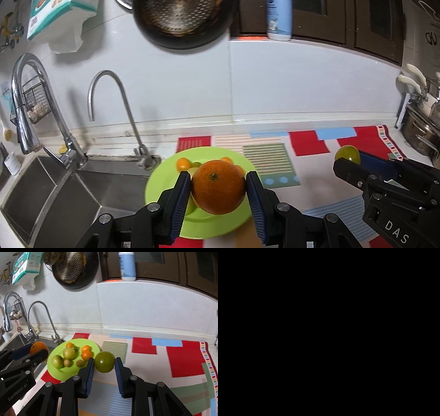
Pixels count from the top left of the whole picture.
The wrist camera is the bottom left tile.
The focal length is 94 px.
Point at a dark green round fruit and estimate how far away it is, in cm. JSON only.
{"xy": [104, 362], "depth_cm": 11.0}
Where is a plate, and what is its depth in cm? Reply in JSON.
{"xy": [93, 344], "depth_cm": 38.0}
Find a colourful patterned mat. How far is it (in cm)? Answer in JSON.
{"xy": [179, 361], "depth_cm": 26.3}
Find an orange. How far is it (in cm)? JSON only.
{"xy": [38, 347], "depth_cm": 13.7}
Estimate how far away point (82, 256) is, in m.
0.237
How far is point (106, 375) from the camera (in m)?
0.275
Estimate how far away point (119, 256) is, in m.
0.257
